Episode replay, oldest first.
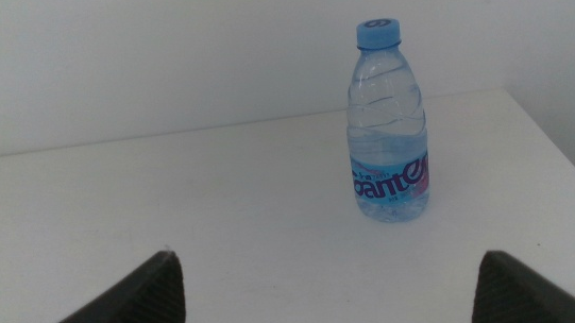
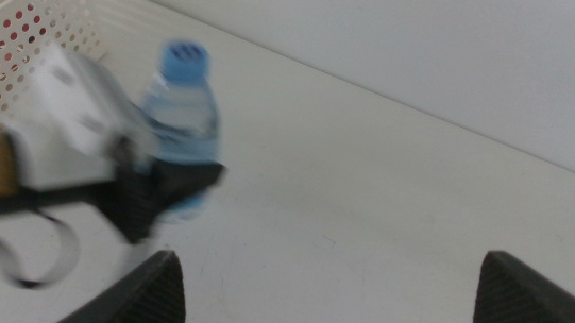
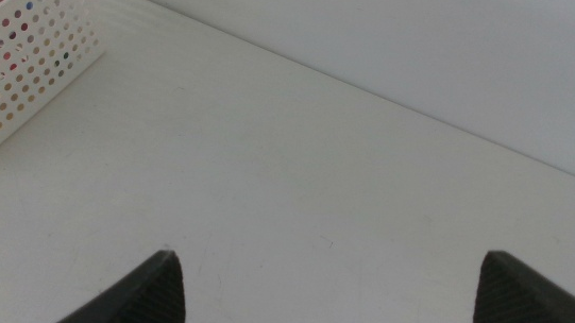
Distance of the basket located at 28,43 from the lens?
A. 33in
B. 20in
B
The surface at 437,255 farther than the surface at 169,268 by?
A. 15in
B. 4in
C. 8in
A
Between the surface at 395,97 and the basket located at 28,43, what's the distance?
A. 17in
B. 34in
A
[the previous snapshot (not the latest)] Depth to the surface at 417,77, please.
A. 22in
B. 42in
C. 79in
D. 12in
A
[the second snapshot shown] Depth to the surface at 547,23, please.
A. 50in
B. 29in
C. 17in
C
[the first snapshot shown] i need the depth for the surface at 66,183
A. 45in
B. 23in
B
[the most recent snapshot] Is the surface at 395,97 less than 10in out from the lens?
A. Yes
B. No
B
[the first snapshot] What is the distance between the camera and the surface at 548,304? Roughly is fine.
3in.
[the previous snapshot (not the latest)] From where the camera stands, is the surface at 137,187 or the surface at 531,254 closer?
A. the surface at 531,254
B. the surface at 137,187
B
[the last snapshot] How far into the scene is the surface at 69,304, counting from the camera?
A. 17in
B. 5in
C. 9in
A
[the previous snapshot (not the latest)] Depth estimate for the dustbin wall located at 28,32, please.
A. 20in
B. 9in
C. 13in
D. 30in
A
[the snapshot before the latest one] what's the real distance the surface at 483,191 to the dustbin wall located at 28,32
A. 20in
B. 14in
A
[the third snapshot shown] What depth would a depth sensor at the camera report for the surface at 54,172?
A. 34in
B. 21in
B
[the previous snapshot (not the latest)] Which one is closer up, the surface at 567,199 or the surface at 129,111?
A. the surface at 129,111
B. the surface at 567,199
A
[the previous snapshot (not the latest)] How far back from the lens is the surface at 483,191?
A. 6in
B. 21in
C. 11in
B
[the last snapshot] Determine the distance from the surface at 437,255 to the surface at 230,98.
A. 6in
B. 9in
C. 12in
C
